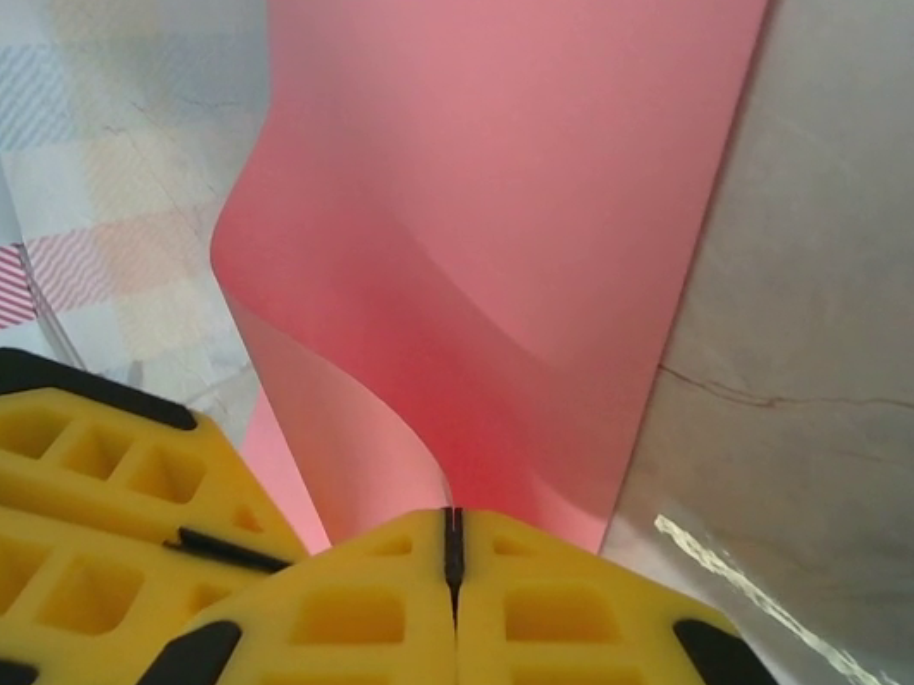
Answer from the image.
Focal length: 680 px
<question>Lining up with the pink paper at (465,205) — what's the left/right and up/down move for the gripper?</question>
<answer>right: 0.2 centimeters / up: 3.9 centimeters</answer>
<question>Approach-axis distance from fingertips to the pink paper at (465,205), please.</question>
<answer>2.9 centimeters</answer>
